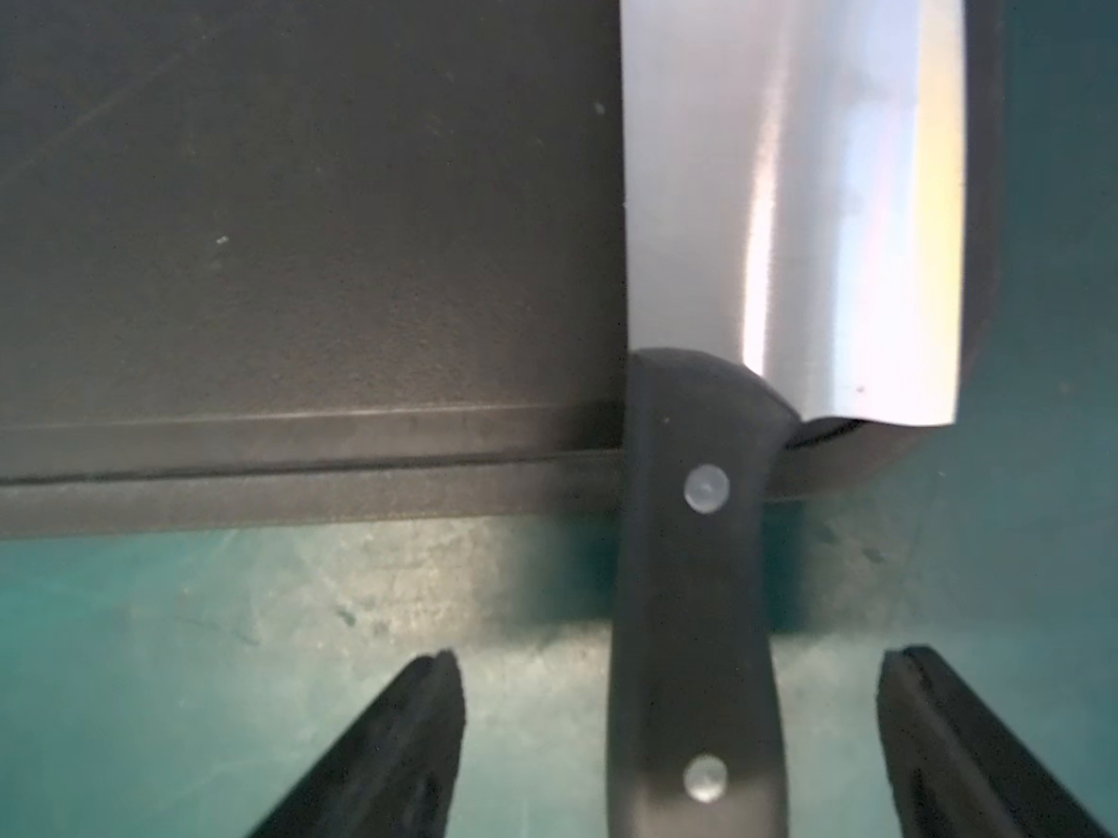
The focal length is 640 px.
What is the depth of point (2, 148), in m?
0.12
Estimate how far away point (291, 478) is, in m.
0.13
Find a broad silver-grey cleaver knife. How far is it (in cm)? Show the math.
Position in the image: (793, 35)
Edge pixels: (629, 366), (959, 370)
Size in the image = sqrt((959 - 629)^2 + (370 - 366)^2) = 330 px
Actual size ≈ 6.5 cm
Distance from the camera = focal length * actual size / size in the image = 640 * 6.5 / 330 = 12.6 cm
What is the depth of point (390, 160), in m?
0.12
